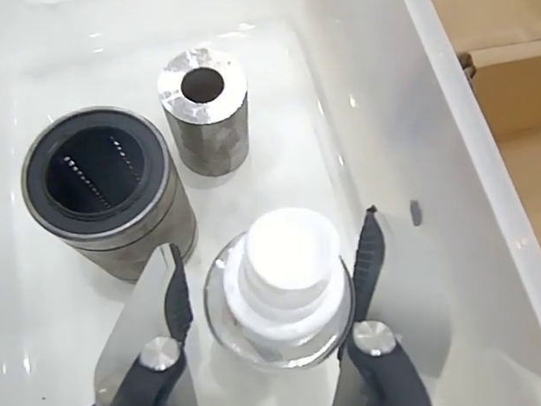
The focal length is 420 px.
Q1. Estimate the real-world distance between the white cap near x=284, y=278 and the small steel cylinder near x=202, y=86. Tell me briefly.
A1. Around 12.4 cm.

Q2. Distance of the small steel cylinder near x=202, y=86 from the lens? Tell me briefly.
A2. 18.2 cm.

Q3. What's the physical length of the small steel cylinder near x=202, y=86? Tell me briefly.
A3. Approximately 5.9 cm.

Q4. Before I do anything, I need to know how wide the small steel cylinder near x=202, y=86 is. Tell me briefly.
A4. Around 3.4 cm, I'd say.

